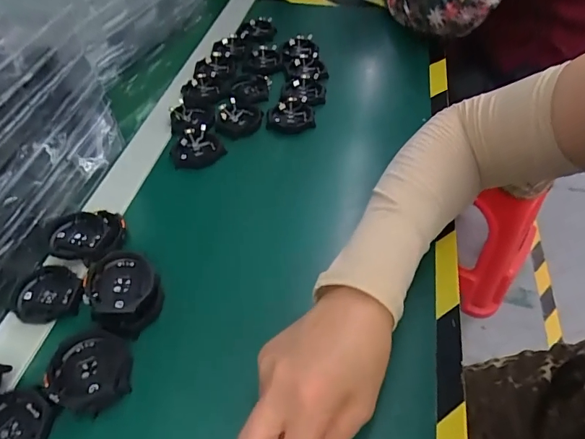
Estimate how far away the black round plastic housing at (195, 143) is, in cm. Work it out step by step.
Edges: (171, 151), (226, 151)
Actual size ≈ 5.9 cm
Apparent size = 226 − 171 = 55 px
Focal length ≈ 430 px
Depth = focal length × actual size / apparent size = 430 × 5.9 / 55 = 46.1 cm
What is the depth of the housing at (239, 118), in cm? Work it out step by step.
Edges: (216, 118), (262, 118)
Actual size ≈ 5.2 cm
Apparent size = 262 − 216 = 46 px
Depth = focal length × actual size / apparent size = 430 × 5.2 / 46 = 48.6 cm
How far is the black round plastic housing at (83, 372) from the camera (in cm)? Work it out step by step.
Edges: (93, 327), (93, 417)
Actual size ≈ 6.1 cm
Apparent size = 417 − 327 = 90 px
Depth = focal length × actual size / apparent size = 430 × 6.1 / 90 = 29.1 cm
